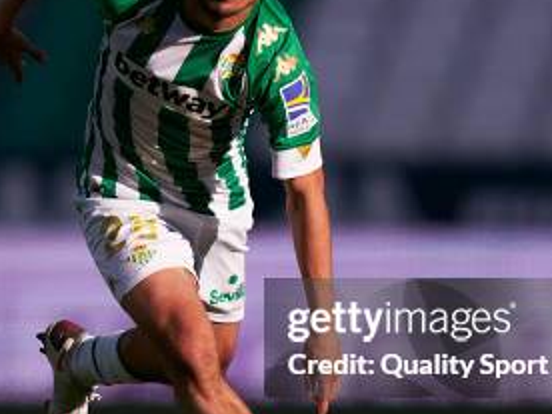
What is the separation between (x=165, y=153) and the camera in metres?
15.6

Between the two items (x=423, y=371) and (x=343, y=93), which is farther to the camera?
(x=343, y=93)

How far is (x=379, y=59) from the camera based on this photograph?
149ft

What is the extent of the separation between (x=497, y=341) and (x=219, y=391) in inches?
248

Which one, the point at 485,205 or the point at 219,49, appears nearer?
the point at 219,49

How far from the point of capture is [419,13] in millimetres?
46199

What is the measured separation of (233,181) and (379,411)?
729 inches

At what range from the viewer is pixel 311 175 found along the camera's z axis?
48.4 ft

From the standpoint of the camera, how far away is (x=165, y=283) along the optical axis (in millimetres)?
14778

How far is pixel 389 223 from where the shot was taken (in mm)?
35092

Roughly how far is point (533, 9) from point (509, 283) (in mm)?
11769

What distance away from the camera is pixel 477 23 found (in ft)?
150

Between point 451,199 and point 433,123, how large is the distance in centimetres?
891

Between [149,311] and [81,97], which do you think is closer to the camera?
[149,311]

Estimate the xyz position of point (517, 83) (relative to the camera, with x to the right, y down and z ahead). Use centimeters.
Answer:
(210, -108, 4425)

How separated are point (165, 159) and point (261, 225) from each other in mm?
19781

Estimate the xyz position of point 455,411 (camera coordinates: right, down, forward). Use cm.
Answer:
(121, 138, 3432)

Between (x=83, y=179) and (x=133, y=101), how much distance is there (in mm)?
515

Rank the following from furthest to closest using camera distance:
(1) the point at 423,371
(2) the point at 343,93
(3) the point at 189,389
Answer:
(2) the point at 343,93
(1) the point at 423,371
(3) the point at 189,389

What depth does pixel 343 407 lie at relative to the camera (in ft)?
112

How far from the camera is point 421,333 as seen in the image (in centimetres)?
2019

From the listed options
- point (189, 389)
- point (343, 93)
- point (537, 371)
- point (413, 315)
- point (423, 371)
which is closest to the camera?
point (189, 389)

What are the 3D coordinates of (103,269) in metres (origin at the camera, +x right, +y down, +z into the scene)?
(-0.52, 0.19, 15.34)
